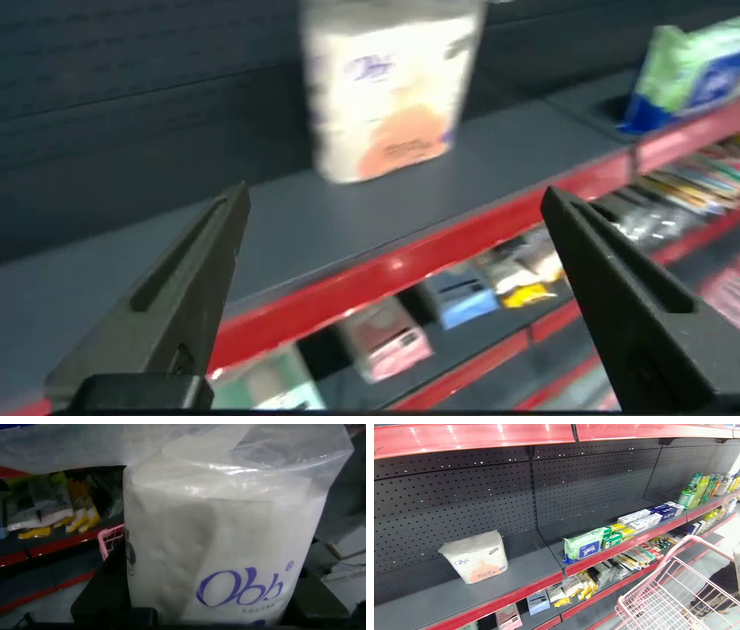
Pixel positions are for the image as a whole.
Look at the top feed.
How far into the scene is the shelved tissue pack seen at (388, 93), counting from the camera?
[a] 69.3 centimeters
[b] 23.4 centimeters
[c] 48.2 centimeters
[d] 33.6 centimeters
-> d
Going by depth from the camera, is the spot at (699, 127) the nearer one relative to the spot at (512, 291)?
[a] No
[b] Yes
-> b
At what distance from the camera does the spot at (522, 69) appear?
[a] 61.2 centimeters
[b] 200.9 centimeters
[c] 110.9 centimeters
-> a
Camera distance of the spot at (516, 349)?
[a] 33.9 centimeters
[b] 158.9 centimeters
[c] 73.4 centimeters
-> c
Along the viewing direction, how far away is the spot at (208, 235)?
[a] 10.0 centimeters
[b] 15.8 centimeters
[c] 25.0 centimeters
-> a
Which one is more in the foreground, the spot at (256, 258) or the spot at (386, 174)?
[a] the spot at (256, 258)
[b] the spot at (386, 174)
-> a
